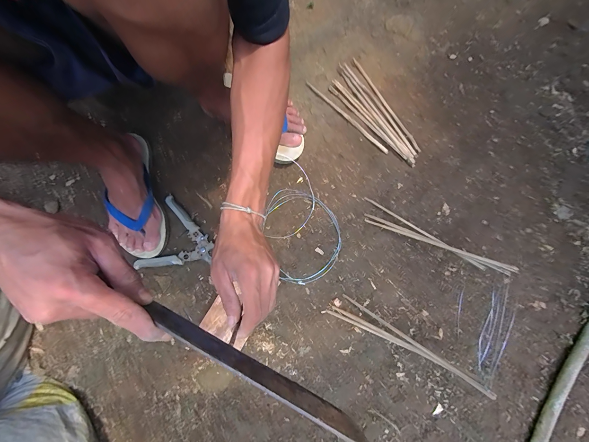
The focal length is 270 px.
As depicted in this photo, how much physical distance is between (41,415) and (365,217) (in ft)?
2.143

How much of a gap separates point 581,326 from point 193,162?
831 mm

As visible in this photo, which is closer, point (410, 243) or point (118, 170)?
point (118, 170)

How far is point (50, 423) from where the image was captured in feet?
1.421

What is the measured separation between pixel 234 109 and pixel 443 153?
46.2 centimetres

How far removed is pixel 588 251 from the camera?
539 millimetres

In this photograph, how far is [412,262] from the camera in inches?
21.60

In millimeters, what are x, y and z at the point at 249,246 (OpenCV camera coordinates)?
(-55, 31, 327)

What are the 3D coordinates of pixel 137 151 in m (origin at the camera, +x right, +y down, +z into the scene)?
(-0.309, -0.136, 0.535)

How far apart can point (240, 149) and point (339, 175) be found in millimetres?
281

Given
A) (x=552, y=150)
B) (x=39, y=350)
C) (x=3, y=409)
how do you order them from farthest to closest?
(x=552, y=150) > (x=39, y=350) > (x=3, y=409)

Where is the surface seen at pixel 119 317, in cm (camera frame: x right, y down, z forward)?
(-14.0, 7.7, 21.8)

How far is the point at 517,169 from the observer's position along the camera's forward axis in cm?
57.3

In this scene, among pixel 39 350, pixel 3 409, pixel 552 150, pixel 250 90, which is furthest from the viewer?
pixel 552 150

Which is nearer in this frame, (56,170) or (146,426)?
(146,426)

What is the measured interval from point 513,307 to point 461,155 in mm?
319

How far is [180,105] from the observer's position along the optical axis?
24.17 inches

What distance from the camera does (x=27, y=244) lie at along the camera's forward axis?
21.1 cm

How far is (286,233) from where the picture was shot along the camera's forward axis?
0.564m

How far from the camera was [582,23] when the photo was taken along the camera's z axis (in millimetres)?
611

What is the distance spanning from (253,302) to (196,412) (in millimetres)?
361

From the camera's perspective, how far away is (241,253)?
1.035ft

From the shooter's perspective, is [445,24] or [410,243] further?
[445,24]
